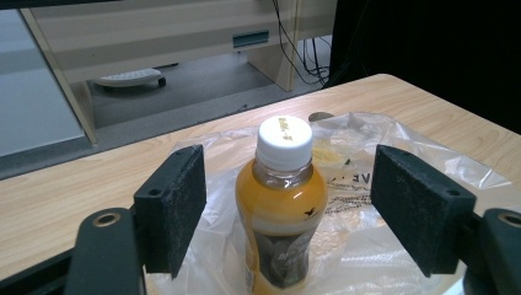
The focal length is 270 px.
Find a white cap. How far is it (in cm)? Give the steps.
Pixel: (284, 141)
Opposite edges: (257, 143), (311, 143)
Apparent span = 311 - 257 = 54 px
Actual span ~ 2.8 cm
Depth = focal length * actual span / apparent span = 270 * 2.8 / 54 = 14.0 cm
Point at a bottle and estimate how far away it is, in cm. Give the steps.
Pixel: (280, 188)
Opposite edges: (238, 210), (326, 198)
Apparent span = sqrt((326 - 238)**2 + (210 - 198)**2) = 89 px
Actual span ~ 5.3 cm
Depth = focal length * actual span / apparent span = 270 * 5.3 / 89 = 16.1 cm
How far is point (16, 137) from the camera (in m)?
1.138
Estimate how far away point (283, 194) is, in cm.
14.7
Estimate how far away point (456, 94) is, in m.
1.227
